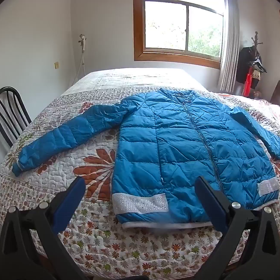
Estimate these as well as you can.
The depth gap between the point at (136, 134) and the farther point at (169, 44) is 134.2 centimeters.
Comparing the point at (147, 238) and the point at (107, 46), the smaller distance from the camera belongs to the point at (147, 238).
Between the point at (150, 93) and the quilt at (96, 237), the one lying at greater depth is the point at (150, 93).
As the crow flies, the quilt at (96, 237) to the point at (107, 46) is 216.9 centimeters.
The depth at the point at (246, 165) is 26.1 centimeters.
The 3D distance between the point at (139, 85) and the point at (150, 93) comes to 22.7 centimeters.
